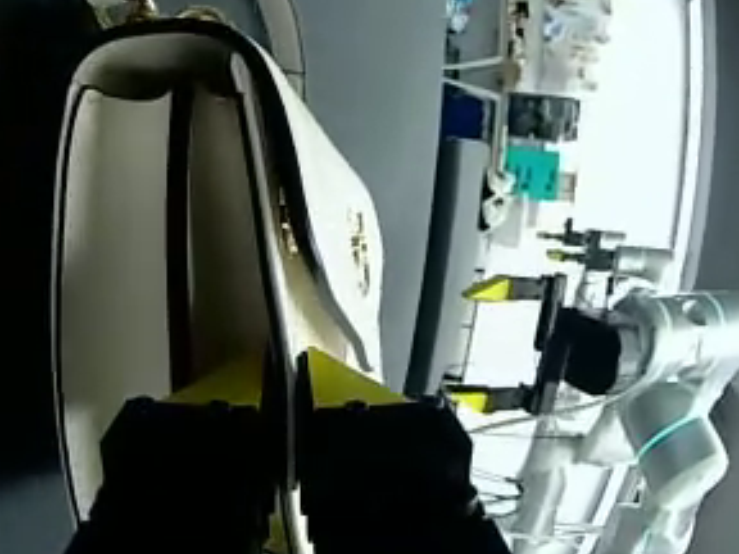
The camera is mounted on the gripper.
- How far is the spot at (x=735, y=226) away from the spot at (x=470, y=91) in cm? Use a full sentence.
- The Euclidean distance from the spot at (x=735, y=226) to the spot at (x=470, y=91) measures 285 cm.
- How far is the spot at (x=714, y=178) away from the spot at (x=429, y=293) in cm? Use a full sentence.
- The Euclidean distance from the spot at (x=714, y=178) to the spot at (x=429, y=293) measures 439 cm.
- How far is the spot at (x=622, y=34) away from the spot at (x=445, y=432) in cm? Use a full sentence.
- The Euclidean distance from the spot at (x=622, y=34) to the spot at (x=445, y=432) measures 576 cm.
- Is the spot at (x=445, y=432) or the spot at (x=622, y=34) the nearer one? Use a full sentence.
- Between the spot at (x=445, y=432) and the spot at (x=622, y=34), the one closer to the camera is the spot at (x=445, y=432).
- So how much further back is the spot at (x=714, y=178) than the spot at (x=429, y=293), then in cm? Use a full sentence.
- How much farther the spot at (x=714, y=178) is than the spot at (x=429, y=293) from the camera: 302 cm.
